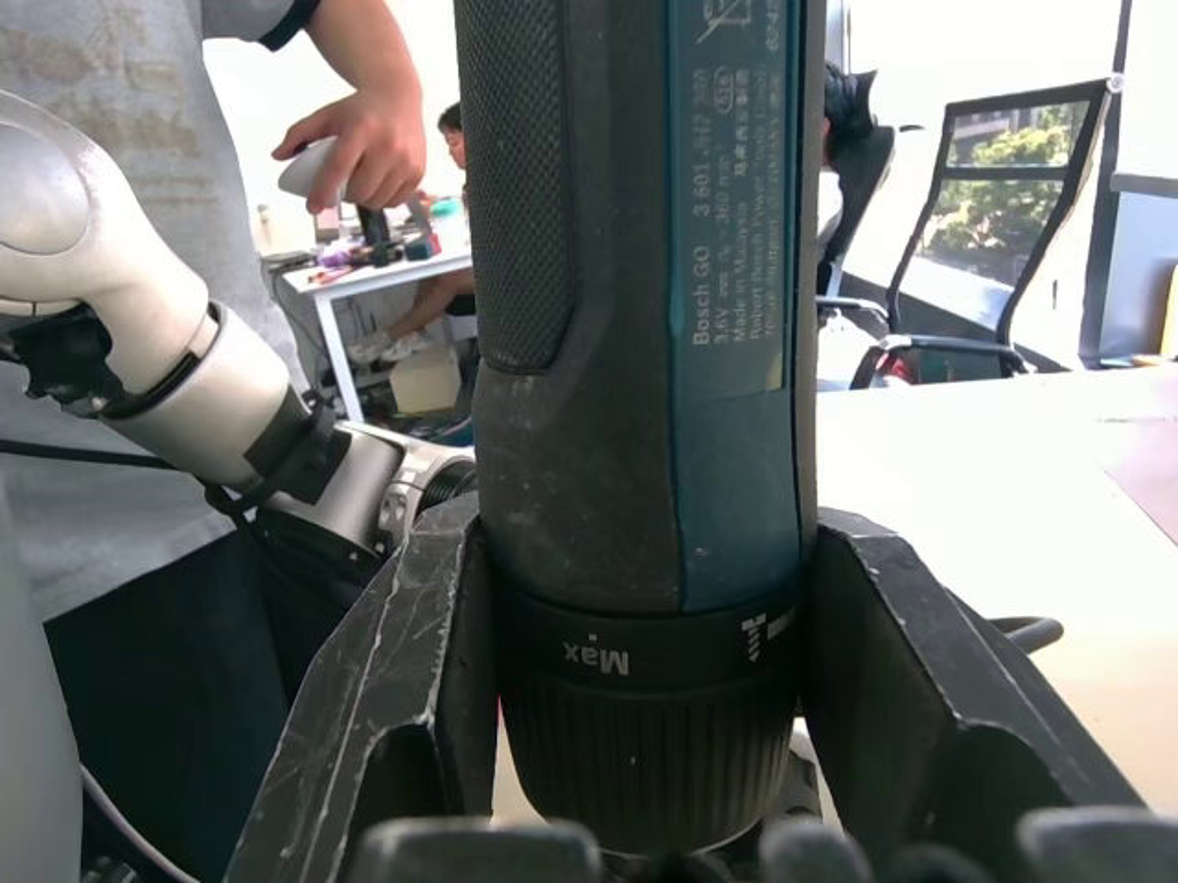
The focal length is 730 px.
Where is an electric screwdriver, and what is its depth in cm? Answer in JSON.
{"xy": [645, 137], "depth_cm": 6.1}
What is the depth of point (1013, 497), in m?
0.46
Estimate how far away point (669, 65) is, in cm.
6.0
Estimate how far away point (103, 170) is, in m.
0.23
